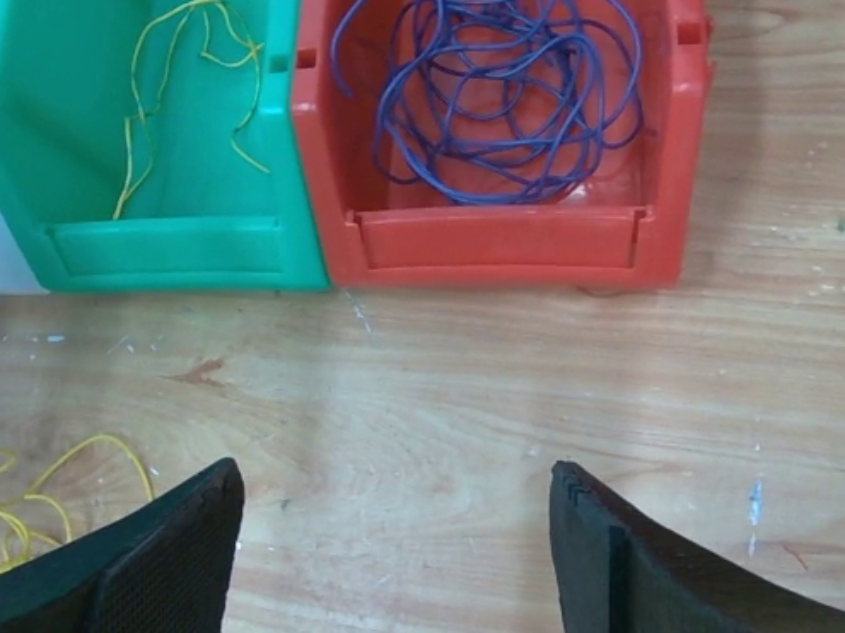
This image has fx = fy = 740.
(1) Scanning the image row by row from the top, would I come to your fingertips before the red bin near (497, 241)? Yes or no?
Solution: No
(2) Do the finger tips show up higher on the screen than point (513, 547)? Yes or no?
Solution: Yes
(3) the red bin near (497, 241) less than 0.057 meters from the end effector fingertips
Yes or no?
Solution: No
